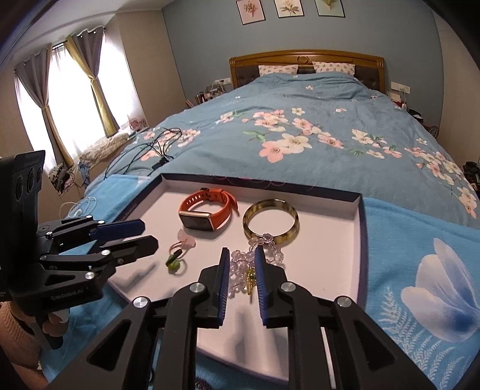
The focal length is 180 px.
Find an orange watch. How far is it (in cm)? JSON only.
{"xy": [204, 221], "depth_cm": 20.2}
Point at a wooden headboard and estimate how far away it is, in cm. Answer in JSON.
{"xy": [374, 77], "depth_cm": 112.4}
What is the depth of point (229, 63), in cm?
181.6
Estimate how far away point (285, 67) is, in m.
1.451
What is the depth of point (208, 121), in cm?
87.0
